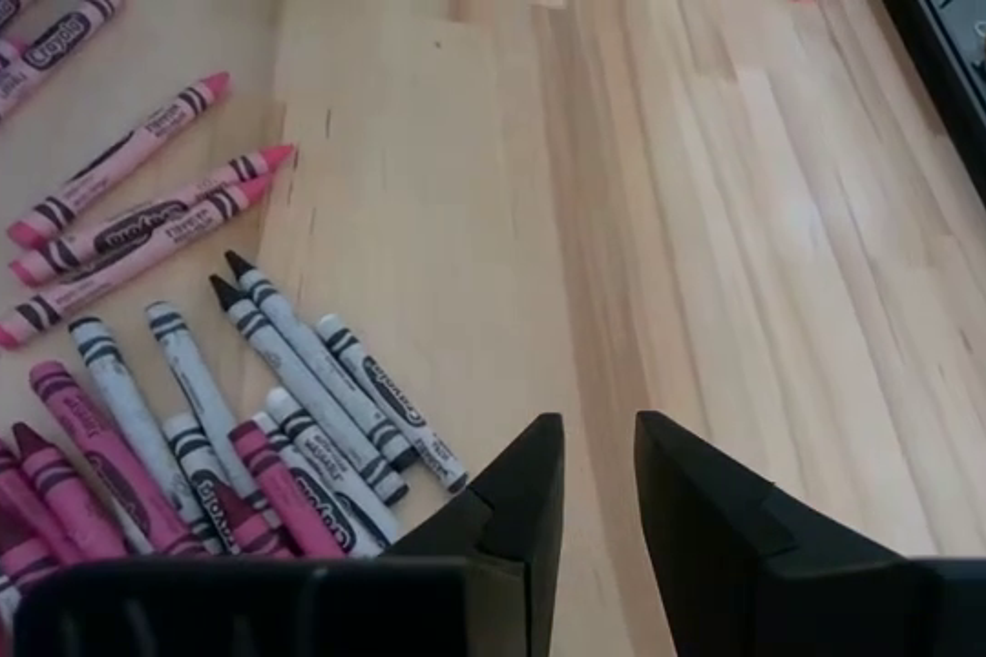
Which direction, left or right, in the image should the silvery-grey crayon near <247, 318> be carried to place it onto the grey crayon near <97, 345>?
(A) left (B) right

(A) left

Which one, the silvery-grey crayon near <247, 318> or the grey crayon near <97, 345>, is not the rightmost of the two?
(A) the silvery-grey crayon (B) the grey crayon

(B) the grey crayon

